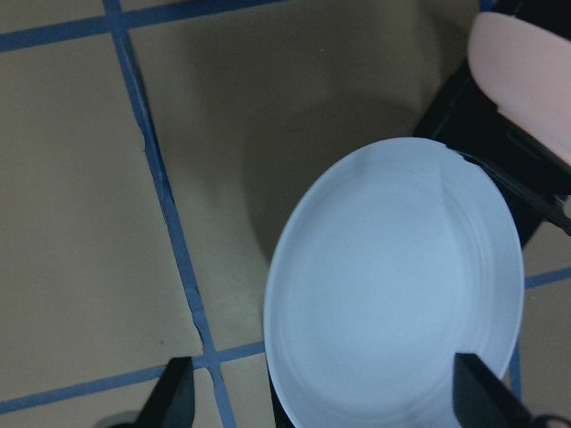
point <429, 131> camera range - 279 mm
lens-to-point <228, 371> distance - 320 mm
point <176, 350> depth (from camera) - 310 mm
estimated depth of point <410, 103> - 287 mm
